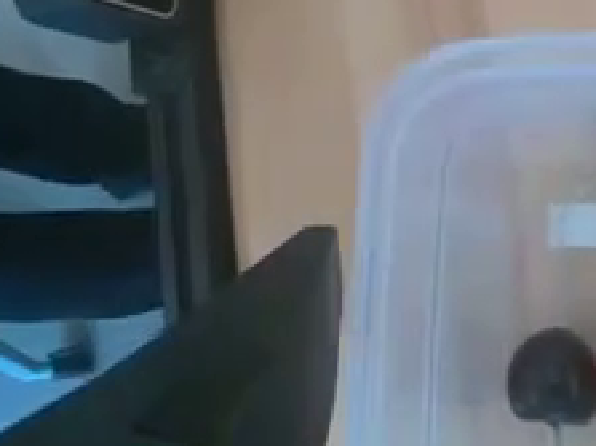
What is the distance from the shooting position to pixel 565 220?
0.771 feet

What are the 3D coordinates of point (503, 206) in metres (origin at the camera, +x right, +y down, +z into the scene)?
(0.059, -0.005, 0.244)

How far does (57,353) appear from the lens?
1441 millimetres

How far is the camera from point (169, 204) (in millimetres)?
298

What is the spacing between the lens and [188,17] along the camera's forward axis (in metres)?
0.289

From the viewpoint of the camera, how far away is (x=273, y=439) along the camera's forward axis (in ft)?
0.254

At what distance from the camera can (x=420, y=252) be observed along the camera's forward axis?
0.183 m

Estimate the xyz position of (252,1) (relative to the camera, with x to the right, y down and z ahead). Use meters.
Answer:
(-0.015, -0.074, 0.289)

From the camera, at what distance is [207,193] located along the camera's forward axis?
11.45 inches

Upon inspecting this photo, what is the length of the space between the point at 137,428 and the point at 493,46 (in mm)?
117

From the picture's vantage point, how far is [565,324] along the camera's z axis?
23.6 centimetres

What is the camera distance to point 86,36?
276 mm

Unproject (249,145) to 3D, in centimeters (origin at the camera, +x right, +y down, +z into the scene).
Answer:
(-1.5, -2.6, 29.0)
